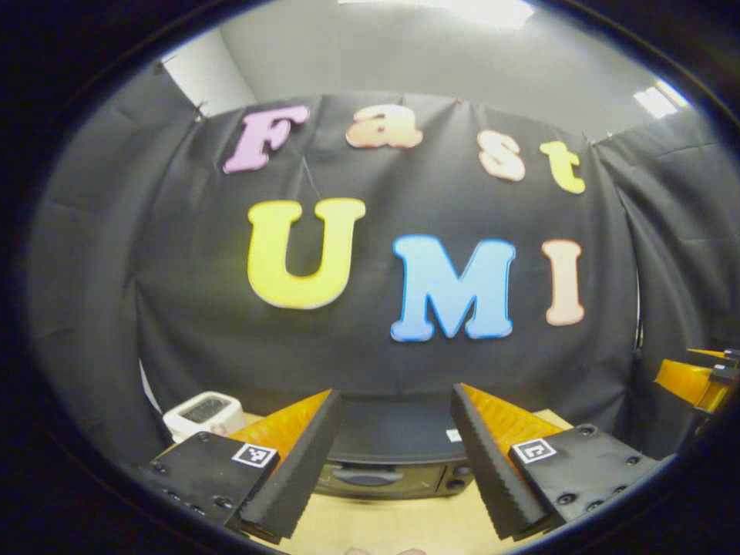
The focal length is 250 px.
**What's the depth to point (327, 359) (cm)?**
51

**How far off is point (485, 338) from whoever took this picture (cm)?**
50

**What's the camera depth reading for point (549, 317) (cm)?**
49

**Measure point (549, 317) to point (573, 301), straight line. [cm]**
10

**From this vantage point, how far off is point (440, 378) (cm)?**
50

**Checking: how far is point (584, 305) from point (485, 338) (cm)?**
33

